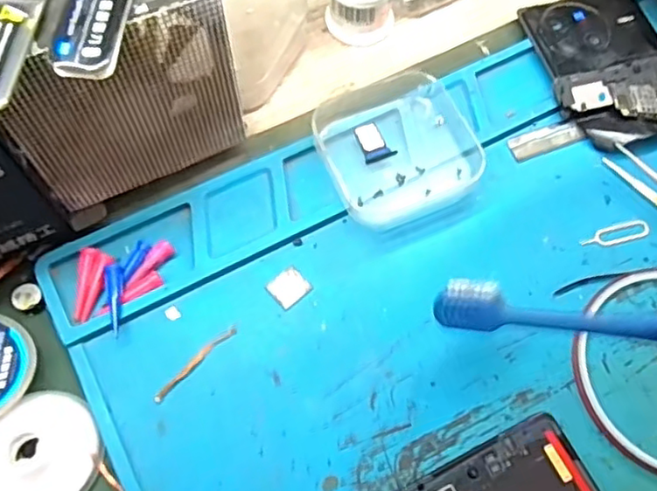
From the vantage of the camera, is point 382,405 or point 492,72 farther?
point 492,72

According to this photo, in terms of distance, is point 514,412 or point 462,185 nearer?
point 514,412

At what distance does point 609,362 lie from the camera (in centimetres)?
23.5

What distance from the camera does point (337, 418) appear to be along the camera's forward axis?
230mm

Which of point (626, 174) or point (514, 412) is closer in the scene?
point (514, 412)

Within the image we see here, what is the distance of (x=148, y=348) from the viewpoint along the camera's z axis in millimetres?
241

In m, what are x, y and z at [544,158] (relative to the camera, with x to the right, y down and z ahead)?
(0.099, -0.040, 0.275)

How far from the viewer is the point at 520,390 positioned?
0.762 ft

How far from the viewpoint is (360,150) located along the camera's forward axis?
27.1 centimetres

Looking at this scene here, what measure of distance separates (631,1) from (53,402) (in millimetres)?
324

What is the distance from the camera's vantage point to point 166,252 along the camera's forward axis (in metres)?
0.254

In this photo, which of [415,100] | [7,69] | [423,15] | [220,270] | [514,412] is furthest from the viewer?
[423,15]

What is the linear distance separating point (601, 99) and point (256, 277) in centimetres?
17.9

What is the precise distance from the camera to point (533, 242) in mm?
258

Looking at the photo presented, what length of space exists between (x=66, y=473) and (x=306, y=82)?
197mm

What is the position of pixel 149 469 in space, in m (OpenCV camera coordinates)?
(-0.063, 0.080, 0.223)

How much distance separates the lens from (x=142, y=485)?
0.722 feet

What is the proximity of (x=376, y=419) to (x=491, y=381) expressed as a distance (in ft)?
0.155

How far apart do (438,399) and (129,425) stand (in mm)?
115

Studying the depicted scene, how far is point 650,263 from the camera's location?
9.96 inches

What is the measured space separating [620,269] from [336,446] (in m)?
0.139

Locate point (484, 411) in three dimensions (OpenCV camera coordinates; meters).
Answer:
(0.060, 0.063, 0.230)

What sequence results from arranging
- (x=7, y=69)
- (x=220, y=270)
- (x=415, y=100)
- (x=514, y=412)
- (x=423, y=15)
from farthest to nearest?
(x=423, y=15) > (x=415, y=100) > (x=220, y=270) > (x=514, y=412) > (x=7, y=69)
